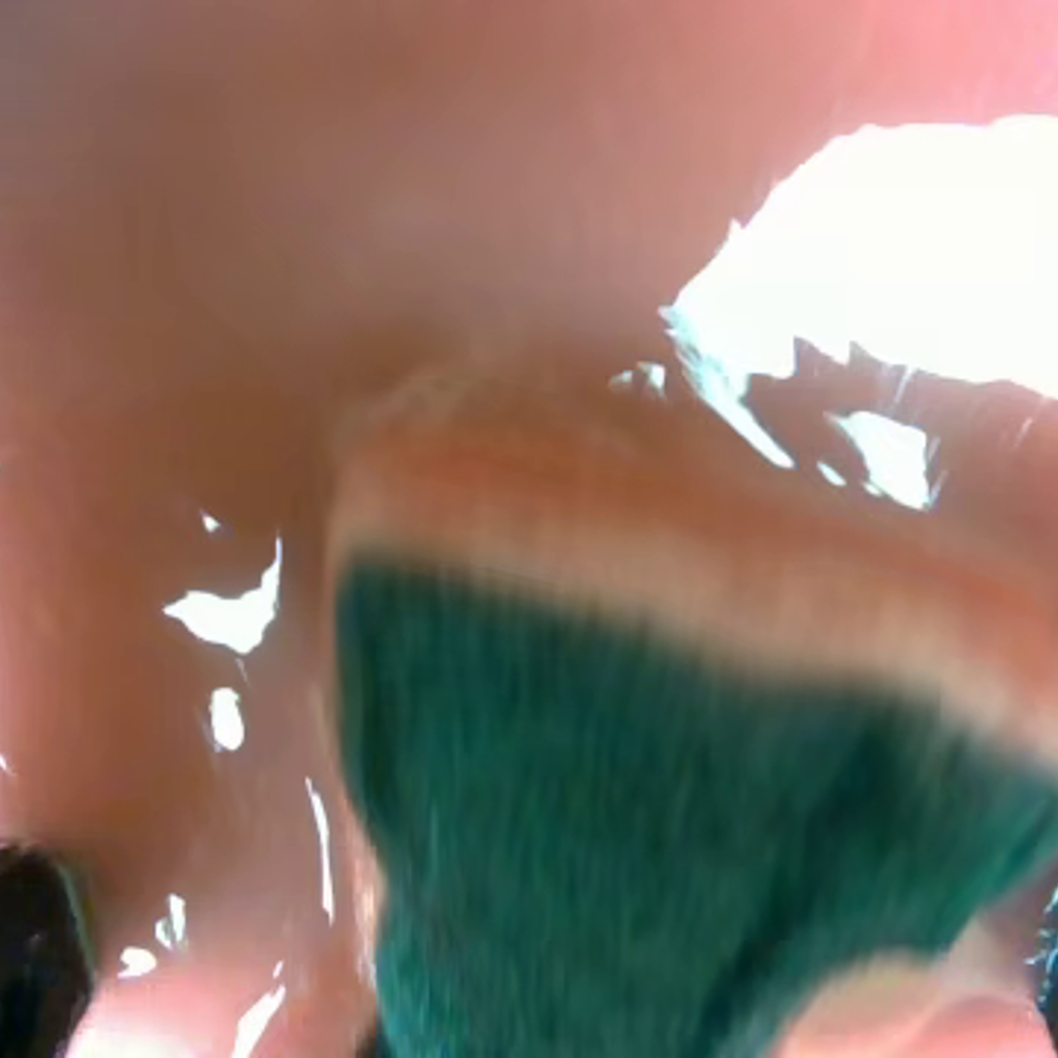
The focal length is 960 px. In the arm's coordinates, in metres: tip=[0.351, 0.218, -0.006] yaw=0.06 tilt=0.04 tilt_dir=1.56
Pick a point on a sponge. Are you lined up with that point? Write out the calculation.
Sponge: pixel (718, 747)
Spot straight below the gripper: (557, 869)
Error right in the image ≈ 0.013 m
Error up in the image ≈ 0.019 m
Image right, in the arm's axes = (cos(yaw), sin(yaw)) = (cos(0.06), sin(0.06)) = (0.998, 0.060)
Image up, in the arm's axes = (-sin(yaw), cos(yaw)) = (-0.060, 0.998)
Move = error right · image right + error up · image up = 0.013 · (0.998, 0.060) + 0.019 · (-0.060, 0.998) = (0.012, 0.020) m
Target = tip + move = (0.351, 0.218) + (0.012, 0.020) = (0.363, 0.238) m
Length of the move = √(0.012² + 0.020²) = 0.023 m
Lined up (within 0.02 m)? 0.023 ≥ 0.02, so no
